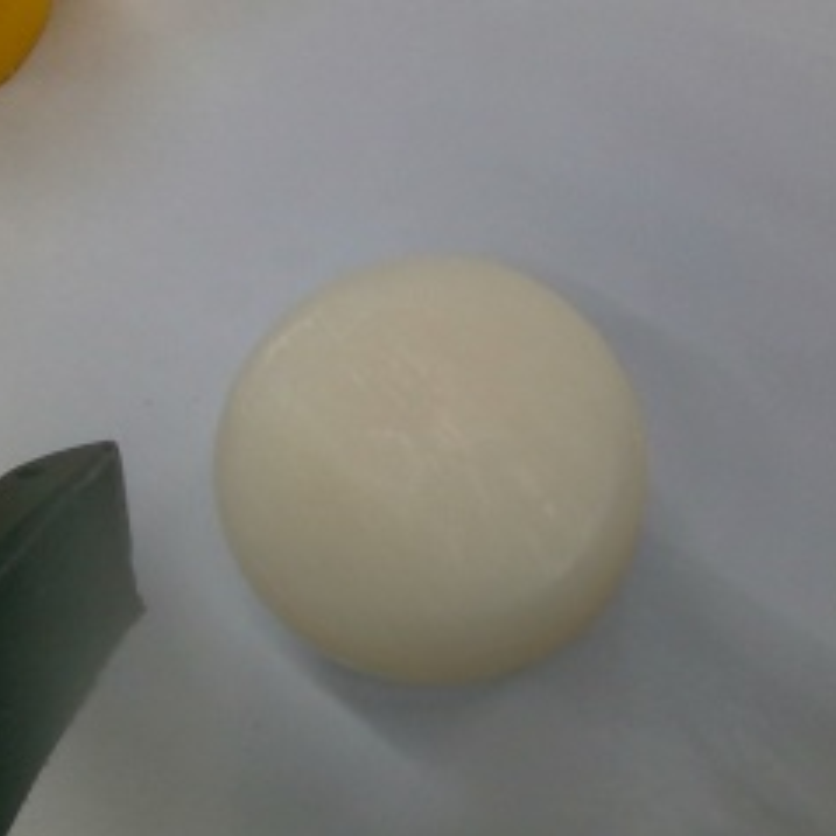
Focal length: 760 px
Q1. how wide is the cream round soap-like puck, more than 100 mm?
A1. No

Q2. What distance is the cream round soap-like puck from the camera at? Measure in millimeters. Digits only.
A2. 108

